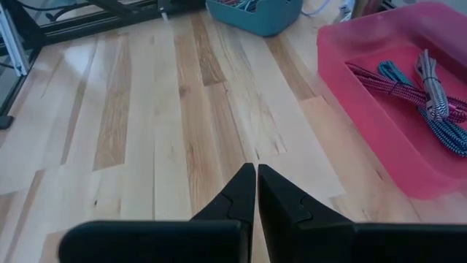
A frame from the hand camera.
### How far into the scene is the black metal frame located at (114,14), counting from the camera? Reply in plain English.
Its depth is about 22.0 inches.

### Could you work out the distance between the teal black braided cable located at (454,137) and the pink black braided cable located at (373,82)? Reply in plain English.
My estimate is 4.5 inches.

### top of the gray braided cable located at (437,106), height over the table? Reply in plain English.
Its top is 2.5 inches up.

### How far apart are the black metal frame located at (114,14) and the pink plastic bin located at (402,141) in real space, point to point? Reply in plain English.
Just about 24.6 inches.

